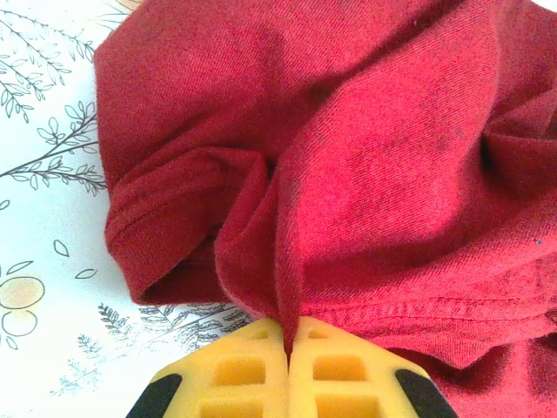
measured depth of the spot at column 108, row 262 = 125 millimetres
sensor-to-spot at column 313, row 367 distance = 69 millimetres
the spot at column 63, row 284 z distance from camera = 118 millimetres
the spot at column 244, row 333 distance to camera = 81 millimetres
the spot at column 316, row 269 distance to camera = 104 millimetres
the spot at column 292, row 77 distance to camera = 103 millimetres
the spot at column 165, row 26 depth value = 102 millimetres
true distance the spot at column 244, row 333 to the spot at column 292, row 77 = 74 millimetres
